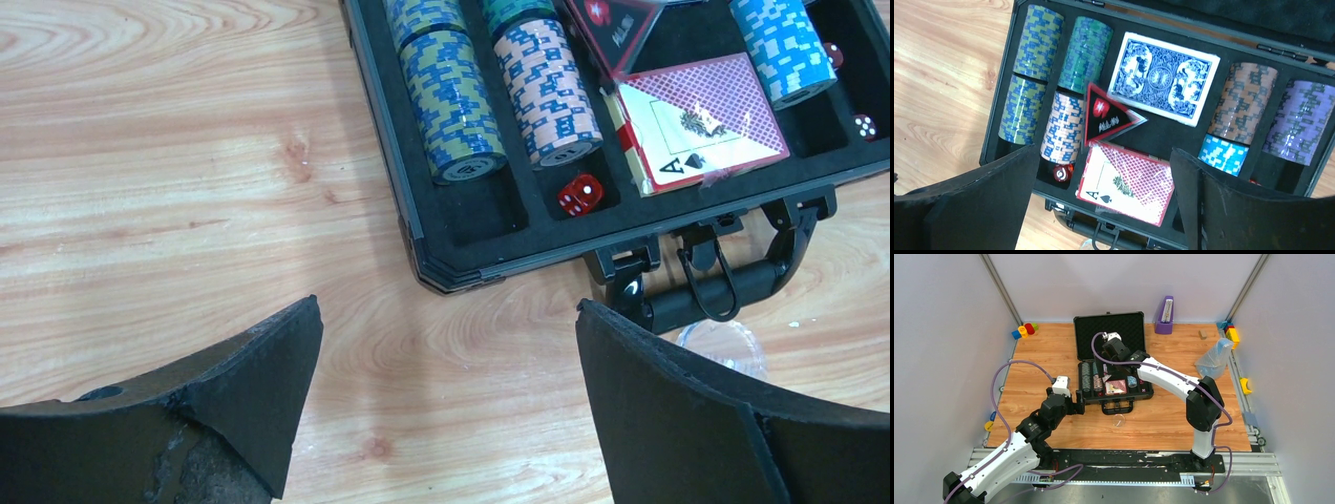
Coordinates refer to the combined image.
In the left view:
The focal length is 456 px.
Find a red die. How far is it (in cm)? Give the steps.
Pixel: (579, 195)
Edge pixels: (563, 211), (598, 181)
Span in pixels = sqrt((598 - 563)**2 + (211 - 181)**2) = 46 px
Physical span ~ 2.4 cm
Depth = focal length * physical span / span in pixels = 456 * 2.4 / 46 = 23.8 cm
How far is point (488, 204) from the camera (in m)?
0.24
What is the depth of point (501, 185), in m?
0.24
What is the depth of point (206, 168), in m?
0.26
